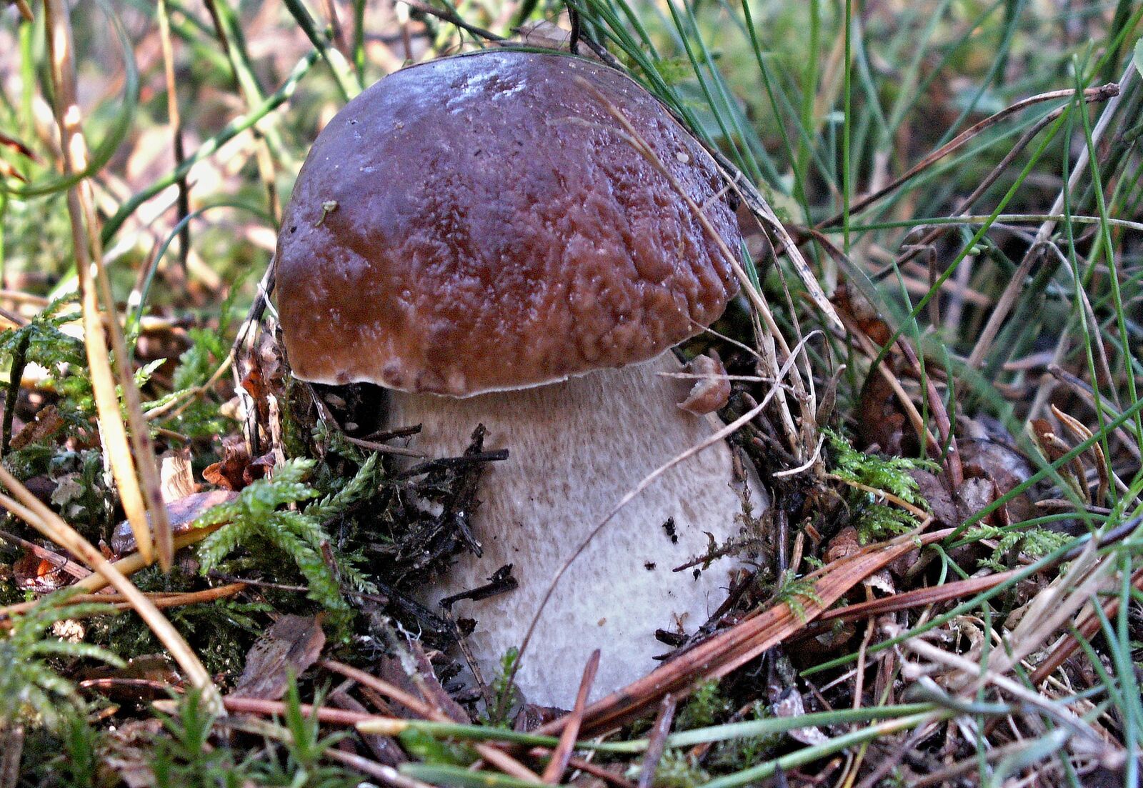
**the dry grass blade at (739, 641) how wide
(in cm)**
roughly 0.6 cm

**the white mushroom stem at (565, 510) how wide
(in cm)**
roughly 5.9 cm

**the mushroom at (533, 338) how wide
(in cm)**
roughly 7.5 cm

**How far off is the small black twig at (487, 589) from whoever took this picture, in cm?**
roughly 19.2 cm

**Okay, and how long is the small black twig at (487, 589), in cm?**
roughly 1.4 cm

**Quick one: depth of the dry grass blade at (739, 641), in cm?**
roughly 17.4 cm

